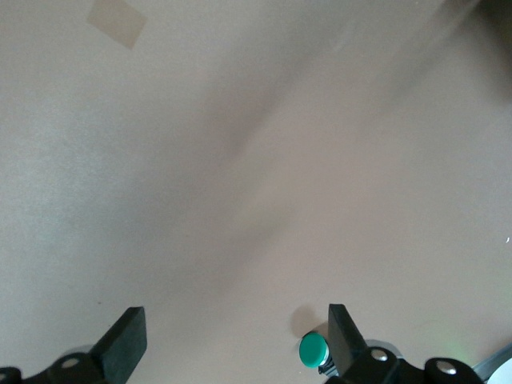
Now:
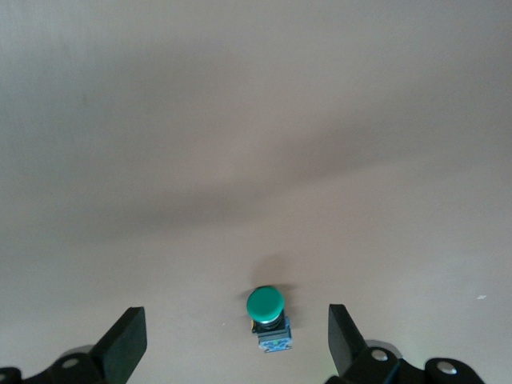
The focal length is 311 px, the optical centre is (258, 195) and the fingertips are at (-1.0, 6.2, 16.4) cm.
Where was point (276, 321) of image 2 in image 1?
[326, 364]
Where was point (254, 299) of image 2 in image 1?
[303, 347]
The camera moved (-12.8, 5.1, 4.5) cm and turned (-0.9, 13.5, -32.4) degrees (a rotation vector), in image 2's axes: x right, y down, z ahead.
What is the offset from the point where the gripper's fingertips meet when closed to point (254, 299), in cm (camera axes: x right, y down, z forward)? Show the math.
In image 1: (303, 347)
Lens distortion: small
Corrected for the turn = (303, 347) rotated by (0.9, -13.5, 32.4) degrees = (144, 325)
Parallax in x = 144 - 254 = -110 px
Pixels from centre = 144 - 258 = -114 px
Depth = (focal length * move right - pixels from centre * move ahead) / parallax = (311 * (-12.8) - (-114) * 4.5) / (-110) = (-3980.8 - (-513)) / (-110) = -3467.8 / (-110) = 31.5 cm
Right of the camera = (x - centre x) * depth / focal length = (254 - 258) * 31.5 / 311 = -0.4 cm
Down from the camera = (y - centre y) * depth / focal length = (299 - 195) * 31.5 / 311 = 10.5 cm
Offset = (right, down, depth) - fingertips = (-0.4, 10.5, 31.5) - (-1.0, 6.2, 16.4) = (0.6, 4.3, 15.1) cm
Between the fingers? no
